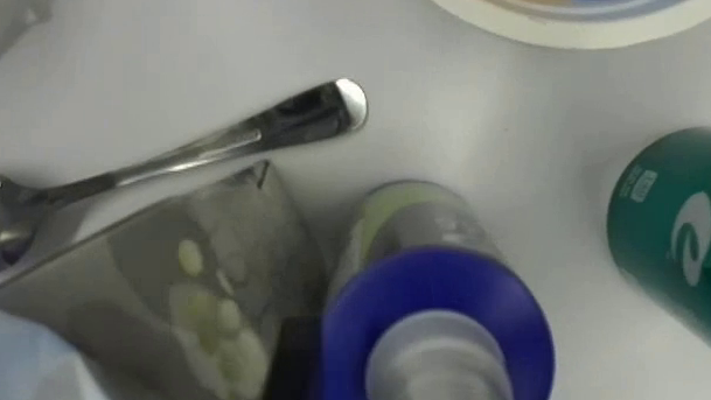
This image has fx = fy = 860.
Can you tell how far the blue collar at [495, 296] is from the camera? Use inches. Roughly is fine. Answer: Approx. 7 inches
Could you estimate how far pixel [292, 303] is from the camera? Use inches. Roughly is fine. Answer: Approx. 9 inches
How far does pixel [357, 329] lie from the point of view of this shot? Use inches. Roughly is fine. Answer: Approx. 7 inches
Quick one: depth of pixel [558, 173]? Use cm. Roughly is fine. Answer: Approx. 31 centimeters
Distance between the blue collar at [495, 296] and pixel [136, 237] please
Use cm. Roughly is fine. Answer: Approx. 8 centimeters
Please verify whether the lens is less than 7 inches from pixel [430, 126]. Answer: Nope
